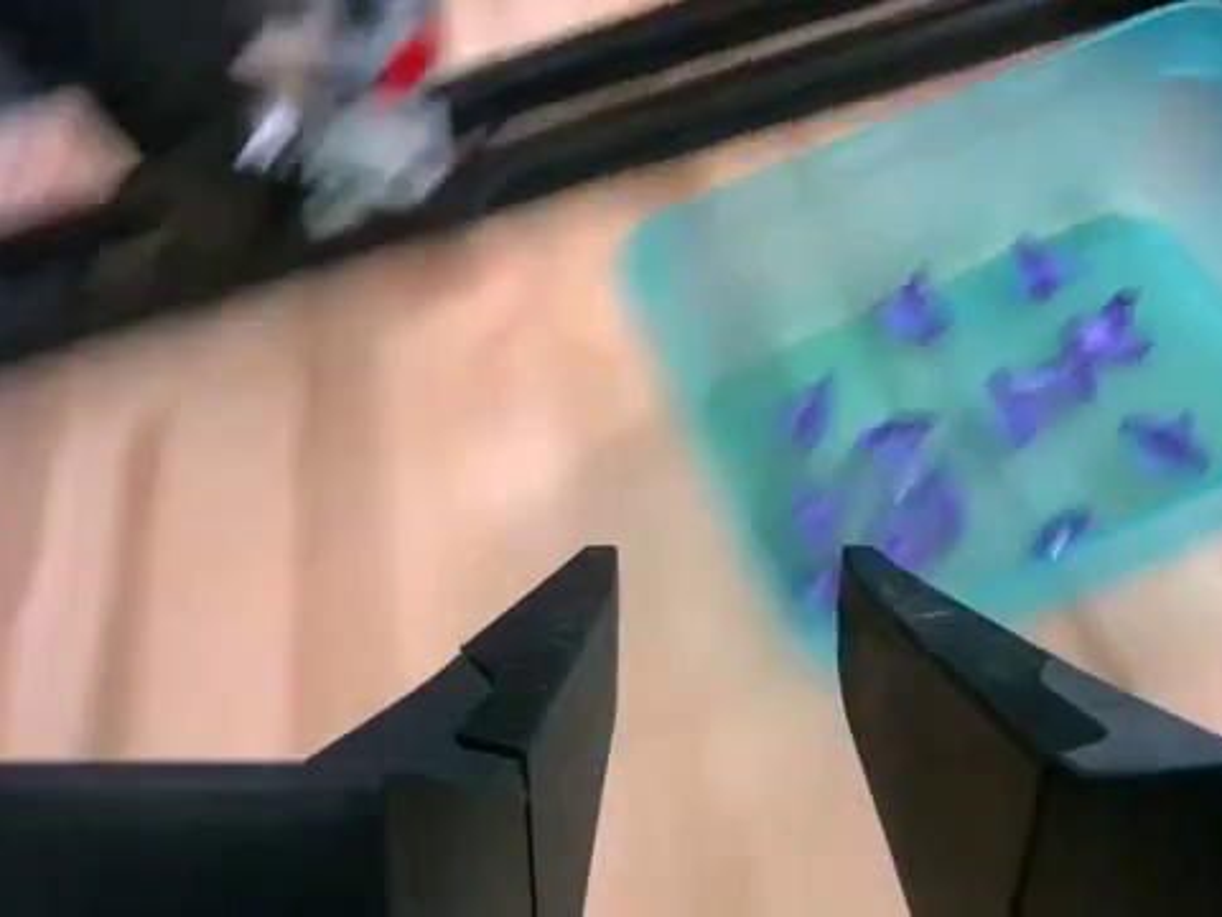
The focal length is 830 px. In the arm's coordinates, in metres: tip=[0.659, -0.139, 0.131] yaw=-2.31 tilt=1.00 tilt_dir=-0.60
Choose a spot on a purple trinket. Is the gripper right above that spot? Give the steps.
Purple trinket: pixel (1169, 449)
Where the gripper would land: (807, 805)
Gap right in the picture ≈ 0.110 m
Gap up in the picture ≈ 0.087 m
Picture right, in the arm's axes = (cos(yaw), sin(yaw)) = (cos(-2.31), sin(-2.31)) = (-0.674, -0.739)
Picture up, in the arm's axes = (-sin(yaw), cos(yaw)) = (0.739, -0.674)
Move = gap right · picture right + gap up · picture up = 0.110 · (-0.674, -0.739) + 0.087 · (0.739, -0.674) = (-0.010, -0.140) m
New position = tip + move = (0.659, -0.139) + (-0.010, -0.140) = (0.649, -0.279) m
Length of the move = √((-0.010)² + (-0.140)²) = 0.140 m
Lined up (within 0.02 m)? 0.140 ≥ 0.02, so no
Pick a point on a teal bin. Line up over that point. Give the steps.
Teal bin: pixel (1220, 187)
Where the gripper would land: (807, 805)
Gap right in the picture ≈ 0.146 m
Gap up in the picture ≈ 0.165 m
Picture right, in the arm's axes = (cos(yaw), sin(yaw)) = (cos(-2.31), sin(-2.31)) = (-0.674, -0.739)
Picture up, in the arm's axes = (-sin(yaw), cos(yaw)) = (0.739, -0.674)
Move = gap right · picture right + gap up · picture up = 0.146 · (-0.674, -0.739) + 0.165 · (0.739, -0.674) = (0.024, -0.219) m
New position = tip + move = (0.659, -0.139) + (0.024, -0.219) = (0.683, -0.358) m
Length of the move = √(0.024² + (-0.219)²) = 0.220 m
Lined up before the move (within 0.02 m)? 0.220 ≥ 0.02, so no
